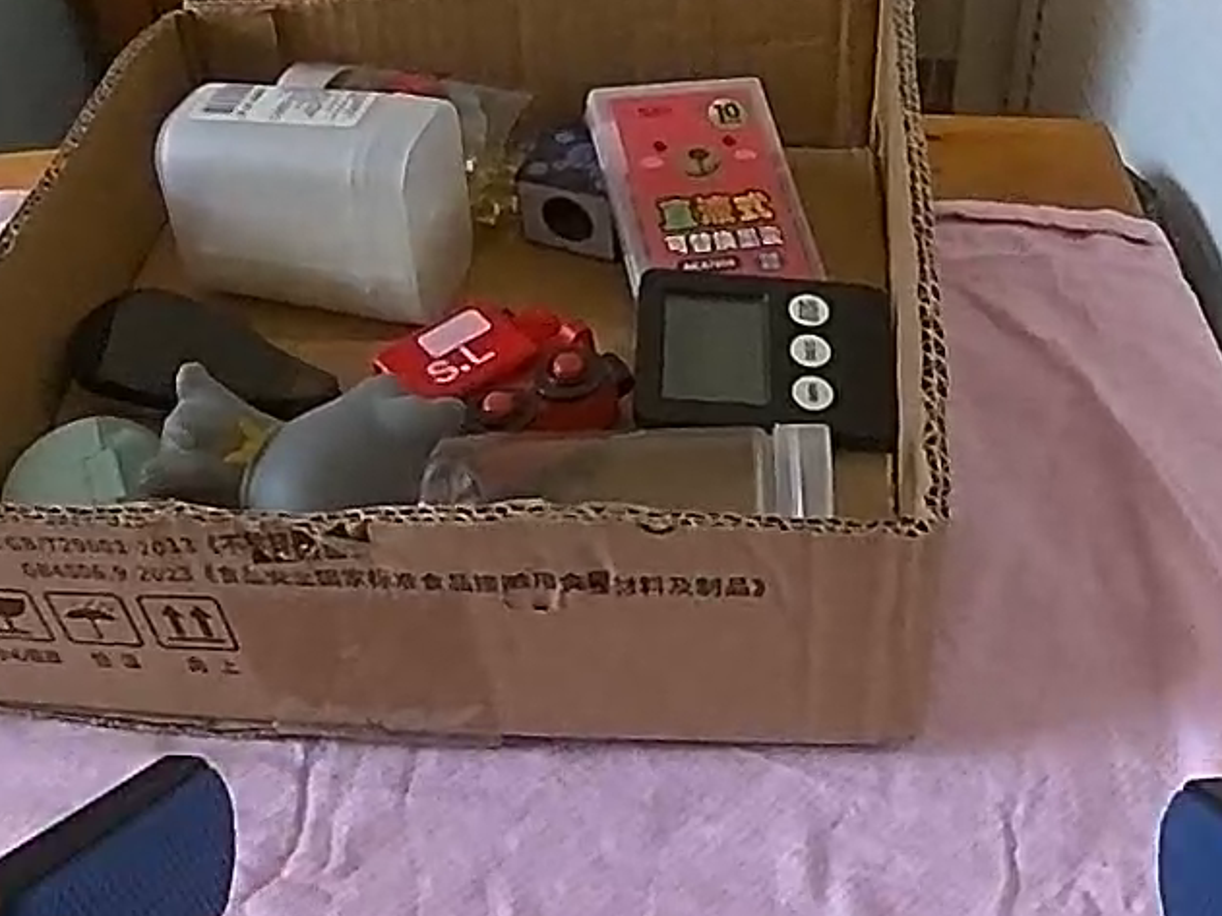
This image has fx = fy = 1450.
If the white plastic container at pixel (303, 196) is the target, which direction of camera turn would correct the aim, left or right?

left

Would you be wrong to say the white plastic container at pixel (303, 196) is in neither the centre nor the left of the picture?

yes

